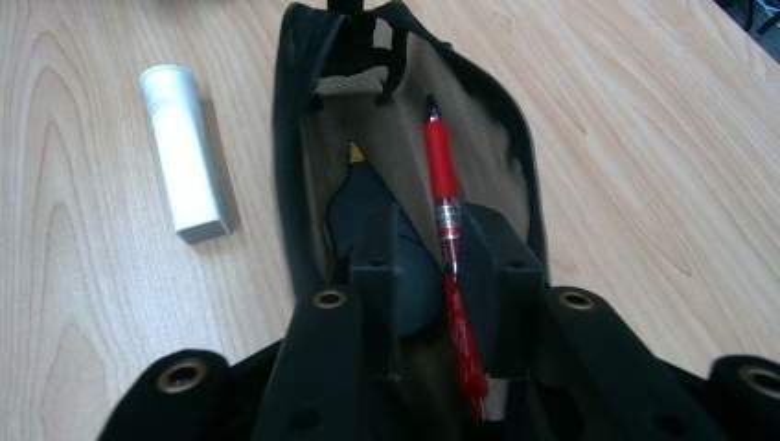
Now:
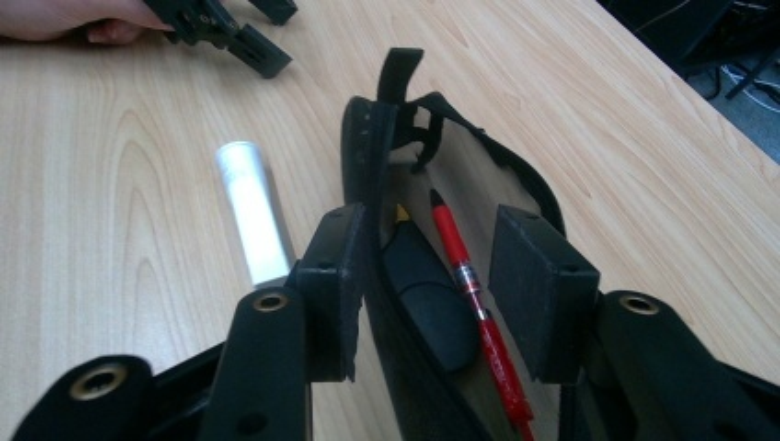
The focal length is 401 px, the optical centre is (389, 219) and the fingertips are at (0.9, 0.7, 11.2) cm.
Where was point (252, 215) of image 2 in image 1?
[178, 151]
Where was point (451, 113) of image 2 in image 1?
[415, 26]
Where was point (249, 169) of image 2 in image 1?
[176, 98]
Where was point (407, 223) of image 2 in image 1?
[362, 165]
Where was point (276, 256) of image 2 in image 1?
[205, 198]
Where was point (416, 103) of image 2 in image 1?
[374, 14]
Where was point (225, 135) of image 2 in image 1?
[159, 61]
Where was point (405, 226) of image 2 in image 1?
[360, 169]
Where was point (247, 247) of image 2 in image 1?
[171, 187]
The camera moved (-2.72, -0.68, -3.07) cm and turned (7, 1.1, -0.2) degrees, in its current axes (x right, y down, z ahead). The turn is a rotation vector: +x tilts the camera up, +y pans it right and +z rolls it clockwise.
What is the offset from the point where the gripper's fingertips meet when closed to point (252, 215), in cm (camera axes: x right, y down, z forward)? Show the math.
Same point in image 1: (178, 151)
Lens distortion: small
Corrected for the turn = (178, 151) rotated by (-7, -1.1, 0.2) degrees = (171, 199)
Disparity in x = 171 − 252 = -81 px
Pixels from centre = 171 − 389 = -218 px
Depth = (focal length × move right − pixels from centre × move ahead) / disparity = (401 × (-2.72) − (-218) × (-3.07)) / (-81) = (-1090.72 − 669.26) / (-81) = -1759.98 / (-81) = 21.7 cm
Right of the camera = (x − centre x) × depth / focal length = (252 − 389) × 21.7 / 401 = -7.4 cm
Down from the camera = (y − centre y) × depth / focal length = (215 − 219) × 21.7 / 401 = -0.2 cm
From the fingertips = (right, down, depth) − fingertips = (-7.4, -0.2, 21.7) − (0.9, 0.7, 11.2) = (-8.3, -0.9, 10.5) cm
Would closing now pinch that exact spot? no
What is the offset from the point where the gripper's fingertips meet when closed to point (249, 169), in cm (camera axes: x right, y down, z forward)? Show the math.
Same point in image 1: (176, 98)
Lens distortion: small
Corrected for the turn = (176, 98) rotated by (-7, -1.1, 0.2) degrees = (173, 148)
Disparity in x = 173 − 249 = -76 px
Pixels from centre = 173 − 389 = -216 px
Depth = (focal length × move right − pixels from centre × move ahead) / disparity = (401 × (-2.72) − (-216) × (-3.07)) / (-76) = (-1090.72 − 663.12) / (-76) = -1753.84 / (-76) = 23.1 cm
Right of the camera = (x − centre x) × depth / focal length = (249 − 389) × 23.1 / 401 = -8.1 cm
Down from the camera = (y − centre y) × depth / focal length = (169 − 219) × 23.1 / 401 = -2.9 cm
From the fingertips = (right, down, depth) − fingertips = (-8.1, -2.9, 23.1) − (0.9, 0.7, 11.2) = (-9.0, -3.6, 11.9) cm
Would closing now pinch that exact spot? no
